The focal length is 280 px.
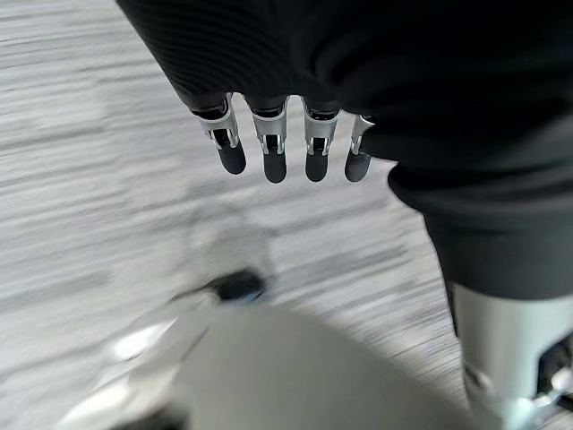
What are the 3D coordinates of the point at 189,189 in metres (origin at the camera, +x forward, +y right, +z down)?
(0.576, -0.212, -0.086)

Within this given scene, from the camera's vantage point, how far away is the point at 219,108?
4.79 inches

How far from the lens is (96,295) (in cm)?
52.3

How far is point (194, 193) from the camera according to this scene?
57.7 cm

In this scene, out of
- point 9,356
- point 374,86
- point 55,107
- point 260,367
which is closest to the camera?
point 374,86

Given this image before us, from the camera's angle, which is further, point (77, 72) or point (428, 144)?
point (77, 72)

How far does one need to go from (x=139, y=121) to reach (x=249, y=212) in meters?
0.29

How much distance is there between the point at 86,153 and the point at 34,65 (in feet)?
0.71

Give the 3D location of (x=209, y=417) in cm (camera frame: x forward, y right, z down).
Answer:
(11.2, -3.3, 7.4)

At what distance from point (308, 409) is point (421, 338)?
2.043ft

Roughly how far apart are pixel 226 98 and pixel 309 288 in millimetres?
511

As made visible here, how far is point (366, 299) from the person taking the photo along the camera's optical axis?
614 mm

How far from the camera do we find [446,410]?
0.09 metres

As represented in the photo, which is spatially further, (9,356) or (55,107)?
(55,107)

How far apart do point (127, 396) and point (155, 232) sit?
465 mm

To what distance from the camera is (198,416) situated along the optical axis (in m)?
0.11

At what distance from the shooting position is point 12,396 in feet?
1.58

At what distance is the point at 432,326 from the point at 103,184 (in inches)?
29.78

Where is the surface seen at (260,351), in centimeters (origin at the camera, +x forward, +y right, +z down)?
(12.7, -1.5, 5.4)

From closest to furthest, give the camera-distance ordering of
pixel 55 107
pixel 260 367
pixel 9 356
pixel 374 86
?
1. pixel 374 86
2. pixel 260 367
3. pixel 9 356
4. pixel 55 107

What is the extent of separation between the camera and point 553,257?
6.3cm

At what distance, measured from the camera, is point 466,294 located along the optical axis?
0.08m

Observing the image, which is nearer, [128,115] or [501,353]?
[501,353]
